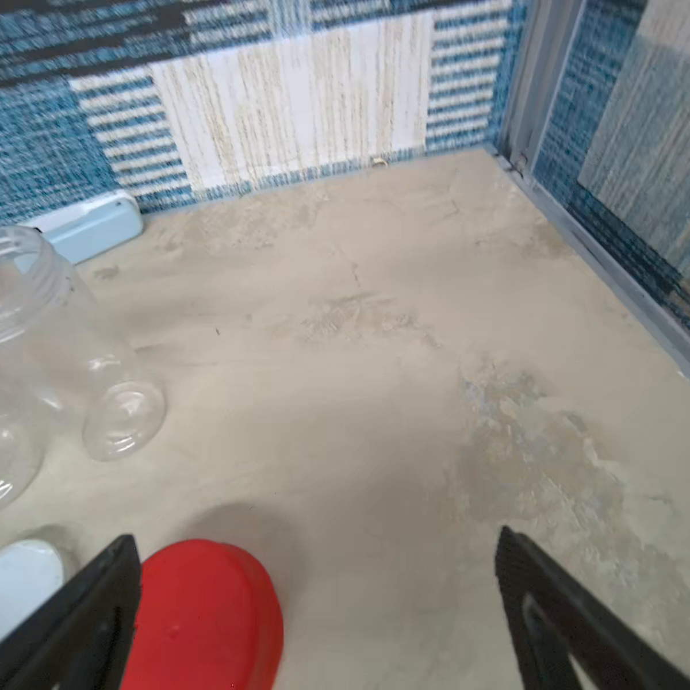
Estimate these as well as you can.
Tool tip moves 0.04 m along its heading. Still short of the red lid afterwards? Answer in JSON.
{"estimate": false}
For a straight-on approach to the red lid, what lateral and vertical repositioning does the gripper need first? (in m) Roughly is fine. Answer in JSON. Positive means right and down.
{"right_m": -0.04, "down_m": 0.07}
